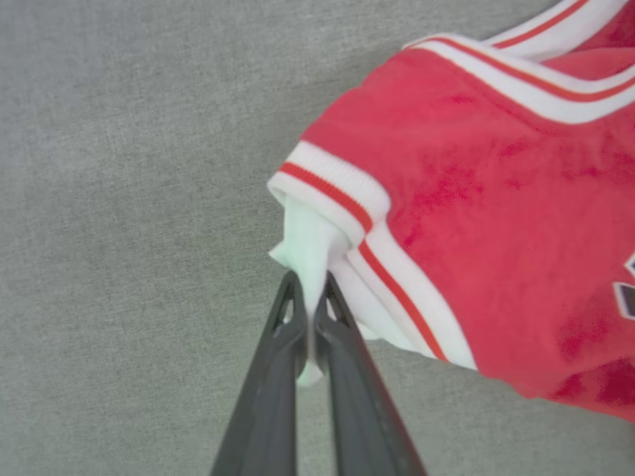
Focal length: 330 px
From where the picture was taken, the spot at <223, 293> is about 17.6 cm away.
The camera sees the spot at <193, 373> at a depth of 18.0 cm.
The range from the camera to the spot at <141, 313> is 18.1 cm.
